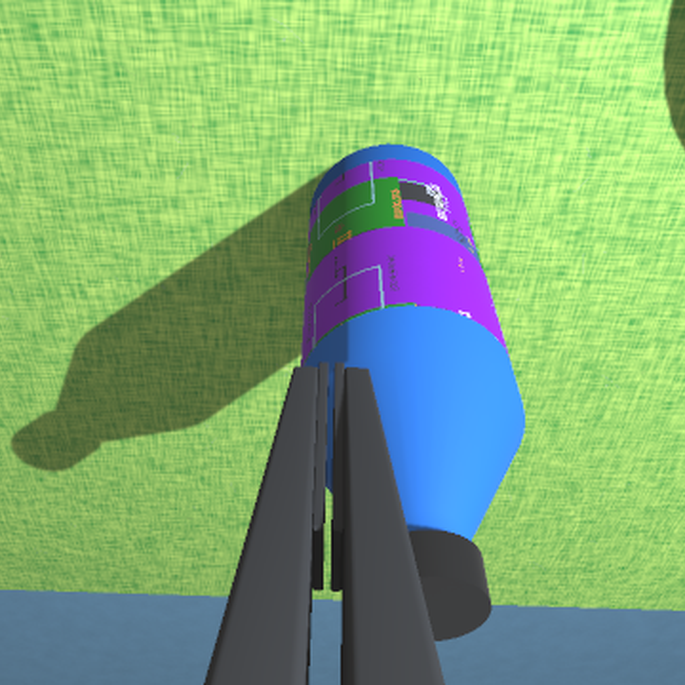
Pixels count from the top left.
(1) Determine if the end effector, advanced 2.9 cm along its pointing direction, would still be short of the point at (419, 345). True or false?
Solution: True
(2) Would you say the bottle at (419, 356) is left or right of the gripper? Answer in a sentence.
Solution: In this image, the bottle at (419, 356) sits on the gripper's right.
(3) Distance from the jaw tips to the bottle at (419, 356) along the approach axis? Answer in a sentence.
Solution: The approach depth from the fingertips to the bottle at (419, 356) is about 5.9 cm.
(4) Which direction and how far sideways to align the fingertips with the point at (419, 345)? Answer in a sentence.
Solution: The arm's lateral step to align the jaws with the point at (419, 345) is 2.4 cm right.
